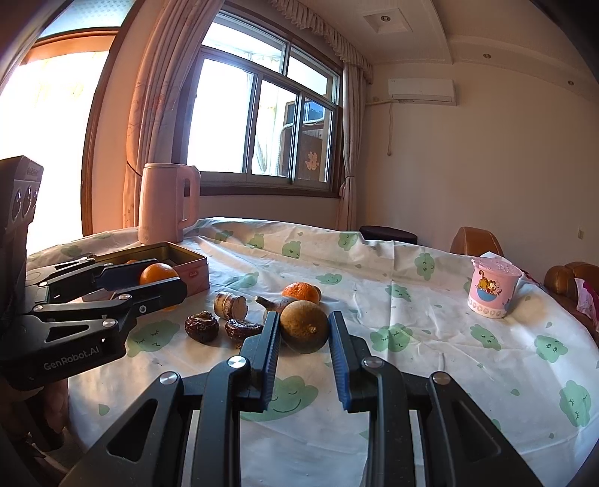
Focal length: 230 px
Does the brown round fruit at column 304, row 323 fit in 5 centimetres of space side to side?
yes
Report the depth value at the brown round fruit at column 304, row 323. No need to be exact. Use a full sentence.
The brown round fruit at column 304, row 323 has a depth from the camera of 4 inches.
